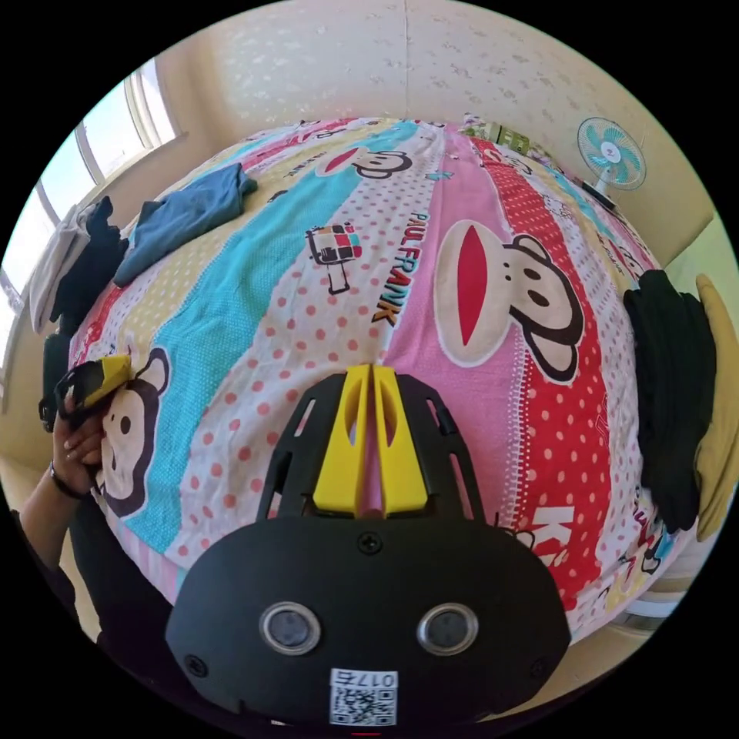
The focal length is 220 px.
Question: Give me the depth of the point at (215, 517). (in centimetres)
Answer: 9.4cm

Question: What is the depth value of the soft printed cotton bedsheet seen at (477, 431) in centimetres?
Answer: 11.8cm

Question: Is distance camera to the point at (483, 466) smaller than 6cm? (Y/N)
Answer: N

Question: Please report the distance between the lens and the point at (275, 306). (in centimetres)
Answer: 15.6cm

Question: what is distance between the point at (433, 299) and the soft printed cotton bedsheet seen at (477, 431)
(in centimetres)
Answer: 10.6cm

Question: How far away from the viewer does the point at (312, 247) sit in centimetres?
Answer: 18.2cm

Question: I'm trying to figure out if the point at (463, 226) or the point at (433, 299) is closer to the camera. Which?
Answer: the point at (433, 299)

